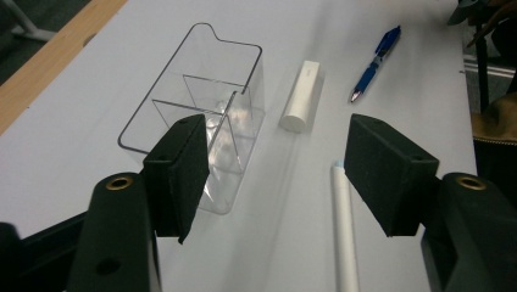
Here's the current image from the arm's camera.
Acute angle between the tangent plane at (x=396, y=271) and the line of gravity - 90°
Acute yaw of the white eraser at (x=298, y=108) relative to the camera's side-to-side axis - 68°
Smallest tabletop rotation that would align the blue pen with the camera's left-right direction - 56°
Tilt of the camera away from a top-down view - 31°
